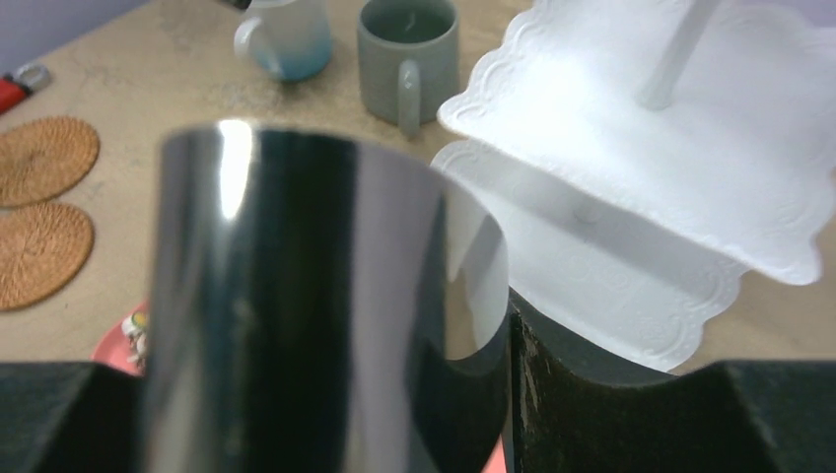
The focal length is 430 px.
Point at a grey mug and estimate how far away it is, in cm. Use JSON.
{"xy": [407, 29], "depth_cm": 42.2}
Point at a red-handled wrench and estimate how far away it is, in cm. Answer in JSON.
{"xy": [22, 83], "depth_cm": 43.6}
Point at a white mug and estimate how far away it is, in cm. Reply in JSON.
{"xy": [283, 34], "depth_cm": 40.1}
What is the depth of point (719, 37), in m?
0.269
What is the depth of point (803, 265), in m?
0.188
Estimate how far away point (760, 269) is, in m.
0.191
